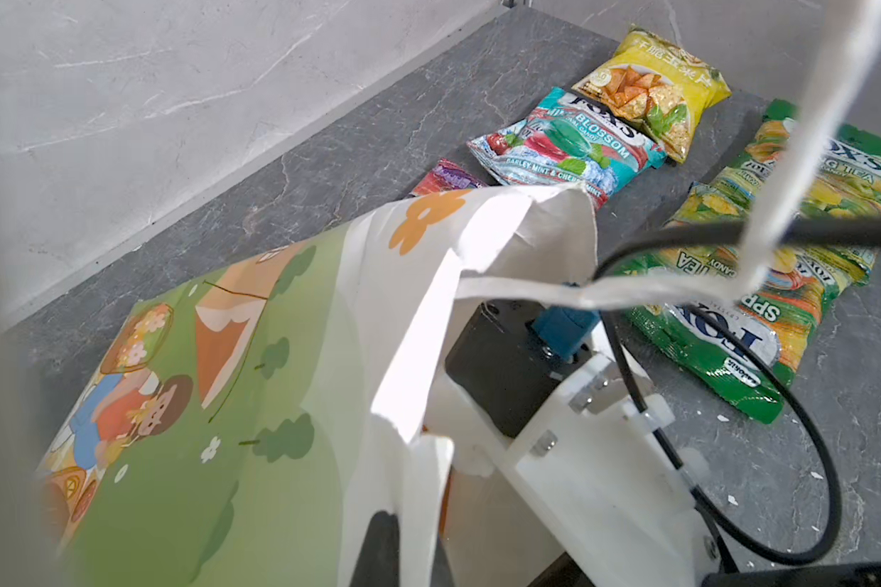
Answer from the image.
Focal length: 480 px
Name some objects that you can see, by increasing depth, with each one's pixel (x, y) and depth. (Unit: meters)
1. blue candy bag: [568, 137], 0.452 m
2. yellow snack bag: [651, 83], 0.475 m

